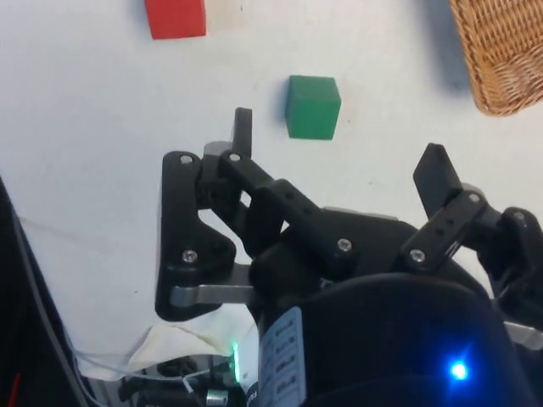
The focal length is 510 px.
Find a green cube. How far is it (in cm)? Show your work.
Position in the image: (312, 107)
Edges: (310, 139), (314, 76)
Size in the image = √((314 − 310)² + (139 − 76)²) = 63 px
Actual size ≈ 6.9 cm
Distance from the camera = focal length × actual size ÷ size in the image = 510 × 6.9 ÷ 63 = 55.9 cm
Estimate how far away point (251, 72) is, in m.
0.56
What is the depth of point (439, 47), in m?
0.56
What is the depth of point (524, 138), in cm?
65.4
